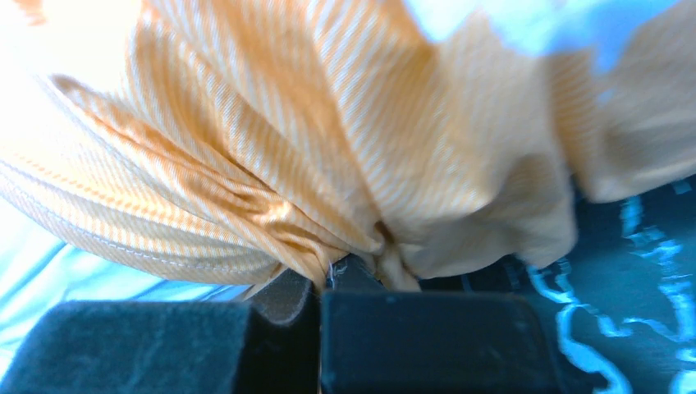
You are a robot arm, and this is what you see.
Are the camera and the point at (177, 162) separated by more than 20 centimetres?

no

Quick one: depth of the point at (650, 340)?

roughly 17.7 centimetres

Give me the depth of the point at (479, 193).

roughly 11.3 centimetres

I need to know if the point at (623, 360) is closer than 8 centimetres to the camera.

no

